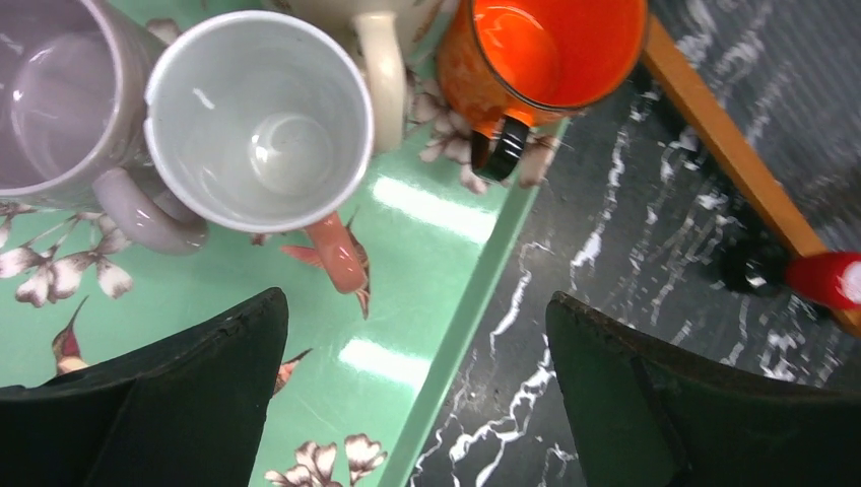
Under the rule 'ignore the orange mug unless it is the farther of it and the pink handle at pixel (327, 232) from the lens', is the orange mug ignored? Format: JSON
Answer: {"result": "no"}
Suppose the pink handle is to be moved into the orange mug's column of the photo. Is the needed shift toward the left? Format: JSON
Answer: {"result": "no"}
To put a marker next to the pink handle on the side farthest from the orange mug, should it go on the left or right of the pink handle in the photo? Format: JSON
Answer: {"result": "left"}
